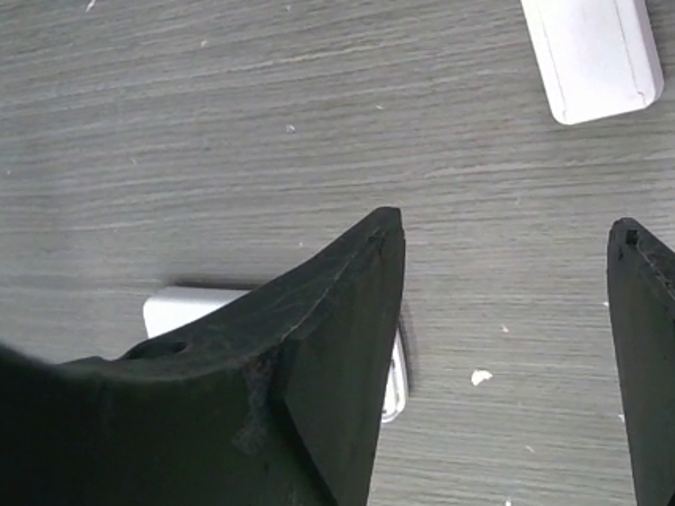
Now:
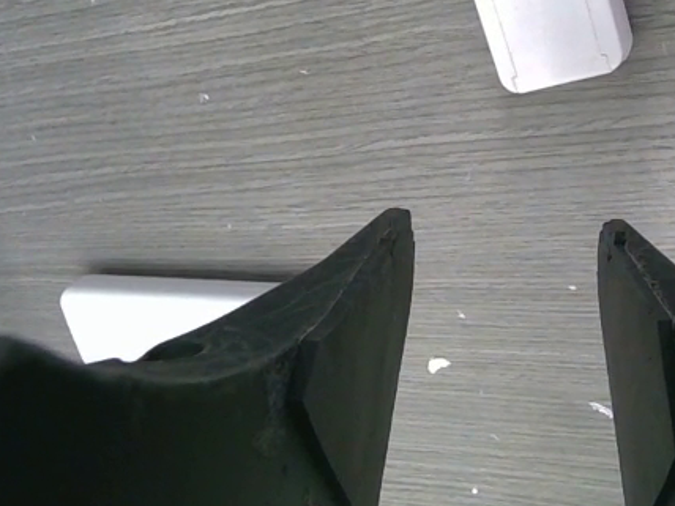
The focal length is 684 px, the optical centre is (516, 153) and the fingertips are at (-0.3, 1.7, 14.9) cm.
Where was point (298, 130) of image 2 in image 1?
[371, 158]
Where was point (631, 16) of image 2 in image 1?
[663, 64]
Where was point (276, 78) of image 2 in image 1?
[355, 112]
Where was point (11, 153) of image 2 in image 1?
[113, 175]
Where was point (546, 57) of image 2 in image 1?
[591, 94]
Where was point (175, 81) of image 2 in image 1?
[266, 113]
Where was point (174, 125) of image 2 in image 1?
[261, 152]
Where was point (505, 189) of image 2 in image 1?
[550, 213]
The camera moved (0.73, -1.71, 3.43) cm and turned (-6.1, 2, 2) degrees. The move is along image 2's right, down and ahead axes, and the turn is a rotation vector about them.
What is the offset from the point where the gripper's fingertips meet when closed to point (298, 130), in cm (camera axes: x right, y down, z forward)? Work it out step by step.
Same point in image 1: (371, 158)
Lens distortion: small
Without the rotation = (371, 158) rotated by (6.1, -2, -2) degrees = (344, 90)
Shift in x = 344 − 298 = 46 px
Pixels from centre = 344 − 516 = -172 px
Depth = (focal length × move right − pixels from centre × move ahead) / shift = (684 × 0.73 − (-172) × 3.43) / 46 = (499.32 − (-589.96)) / 46 = 1089.28 / 46 = 23.7 cm
Right of the camera = (x − centre x) × depth / focal length = (298 − 516) × 23.7 / 684 = -7.6 cm
Down from the camera = (y − centre y) × depth / focal length = (130 − 153) × 23.7 / 684 = -0.8 cm
Offset = (right, down, depth) − fingertips = (-7.6, -0.8, 23.7) − (-0.3, 1.7, 14.9) = (-7.3, -2.5, 8.8) cm
Is that point where the fingertips would close? no
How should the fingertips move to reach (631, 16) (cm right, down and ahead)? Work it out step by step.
Same point in image 1: (663, 64)
Lens distortion: small
Without the rotation = (663, 64) rotated by (6.1, -2, -2) degrees = (636, -15)
Shift in y = -15 − 16 = -31 px
Pixels from centre = -15 − 153 = -168 px
Depth = (focal length × move down − pixels from centre × move ahead) / shift = (684 × (-1.71) − (-168) × 3.43) / (-31) = (-1169.64 − (-576.24)) / (-31) = -593.4 / (-31) = 19.1 cm
Right of the camera = (x − centre x) × depth / focal length = (631 − 516) × 19.1 / 684 = 3.2 cm
Down from the camera = (y − centre y) × depth / focal length = (16 − 153) × 19.1 / 684 = -3.8 cm
Offset = (right, down, depth) − fingertips = (3.2, -3.8, 19.1) − (-0.3, 1.7, 14.9) = (3.5, -5.5, 4.2) cm
Is that point where the fingertips would close? no
